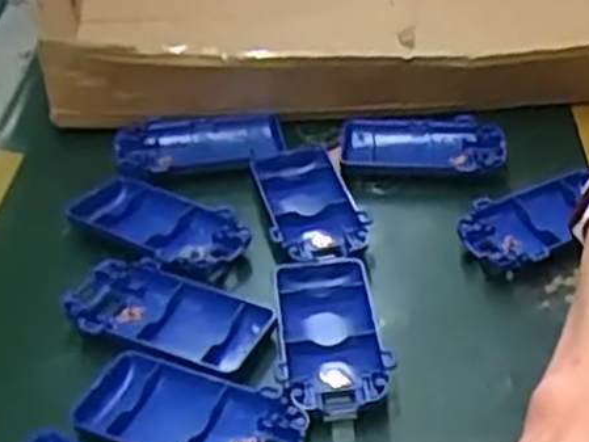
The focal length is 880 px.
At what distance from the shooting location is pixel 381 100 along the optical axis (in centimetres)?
54.6

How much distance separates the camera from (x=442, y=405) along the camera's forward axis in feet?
1.235

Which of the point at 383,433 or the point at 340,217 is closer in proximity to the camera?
the point at 383,433

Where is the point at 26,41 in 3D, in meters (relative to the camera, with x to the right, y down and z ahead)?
(-0.190, -0.128, 0.679)

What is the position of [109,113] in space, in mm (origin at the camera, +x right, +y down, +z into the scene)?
(-110, -64, 557)

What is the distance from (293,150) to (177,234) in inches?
3.60

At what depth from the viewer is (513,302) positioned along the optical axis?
429 millimetres

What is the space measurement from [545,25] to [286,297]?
1.736ft

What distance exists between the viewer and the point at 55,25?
28.11 inches

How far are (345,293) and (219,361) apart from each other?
72 millimetres

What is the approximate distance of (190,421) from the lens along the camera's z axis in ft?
1.220

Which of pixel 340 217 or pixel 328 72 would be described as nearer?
pixel 340 217

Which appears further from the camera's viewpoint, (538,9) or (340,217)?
(538,9)

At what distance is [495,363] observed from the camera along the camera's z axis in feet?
1.303

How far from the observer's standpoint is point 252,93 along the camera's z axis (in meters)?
0.541

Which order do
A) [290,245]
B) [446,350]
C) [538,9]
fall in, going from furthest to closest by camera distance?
[538,9], [290,245], [446,350]

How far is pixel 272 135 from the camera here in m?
0.539

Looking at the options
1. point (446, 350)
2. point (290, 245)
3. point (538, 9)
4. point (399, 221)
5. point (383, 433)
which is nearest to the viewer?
point (383, 433)

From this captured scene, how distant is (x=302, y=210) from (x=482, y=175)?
0.107 meters

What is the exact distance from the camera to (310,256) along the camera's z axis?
0.446 m

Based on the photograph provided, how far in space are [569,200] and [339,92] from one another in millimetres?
155

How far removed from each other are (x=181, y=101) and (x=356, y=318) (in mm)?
192

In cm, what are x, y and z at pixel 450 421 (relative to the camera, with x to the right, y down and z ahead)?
(6.7, 8.7, 37.0)
